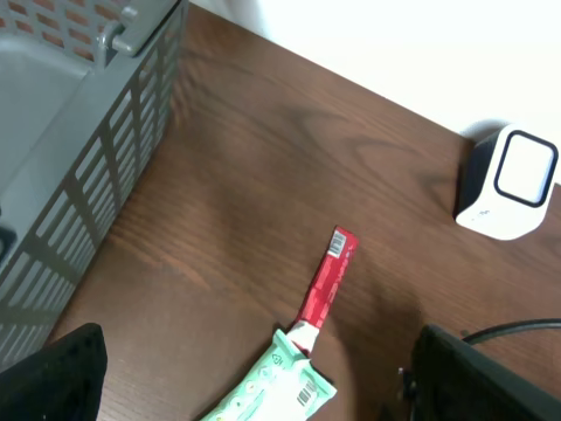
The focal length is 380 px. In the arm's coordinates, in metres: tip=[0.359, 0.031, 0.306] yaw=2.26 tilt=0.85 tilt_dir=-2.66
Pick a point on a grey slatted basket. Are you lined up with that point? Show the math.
Grey slatted basket: pixel (32, 194)
Going straight down, the gripper lands at: (182, 353)
Gap right in the picture ≈ -0.073 m
Gap up in the picture ≈ 0.051 m
Picture right, in the arm's axes = (cos(yaw), sin(yaw)) = (cos(2.26), sin(2.26)) = (-0.636, 0.772)
Picture up, in the arm's axes = (-sin(yaw), cos(yaw)) = (-0.772, -0.636)
Move = gap right × picture right + gap up × picture up = -0.073 × (-0.636, 0.772) + 0.051 × (-0.772, -0.636) = (0.007, -0.089) m
Target = tip + move = (0.359, 0.031) + (0.007, -0.089) = (0.366, -0.058) m
Distance to move = √(0.007² + (-0.089)²) = 0.089 m
Lined up (within 0.02 m)? 0.089 ≥ 0.02, so no
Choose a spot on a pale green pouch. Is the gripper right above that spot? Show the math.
Pale green pouch: pixel (281, 393)
Going straight down, the gripper lands at: (182, 353)
Gap right in the picture ≈ 0.095 m
Gap up in the picture ≈ -0.036 m
Picture right, in the arm's axes = (cos(yaw), sin(yaw)) = (cos(2.26), sin(2.26)) = (-0.636, 0.772)
Picture up, in the arm's axes = (-sin(yaw), cos(yaw)) = (-0.772, -0.636)
Move = gap right × picture right + gap up × picture up = 0.095 × (-0.636, 0.772) + (-0.036) × (-0.772, -0.636) = (-0.033, 0.096) m
Target = tip + move = (0.359, 0.031) + (-0.033, 0.096) = (0.326, 0.127) m
Distance to move = √((-0.033)² + 0.096²) = 0.102 m
Lined up (within 0.02 m)? 0.102 ≥ 0.02, so no
